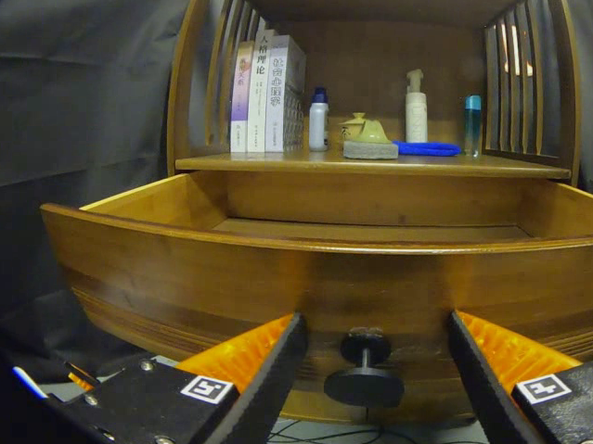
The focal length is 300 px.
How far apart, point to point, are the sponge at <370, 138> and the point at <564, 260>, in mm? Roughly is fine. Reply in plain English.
They're about 320 millimetres apart.
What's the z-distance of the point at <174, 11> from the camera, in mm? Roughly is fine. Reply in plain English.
Roughly 871 millimetres from the viewpoint.
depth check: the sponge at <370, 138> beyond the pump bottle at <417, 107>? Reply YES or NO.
NO
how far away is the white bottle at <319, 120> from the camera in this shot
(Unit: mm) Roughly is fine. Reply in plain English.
I'd estimate 533 millimetres.
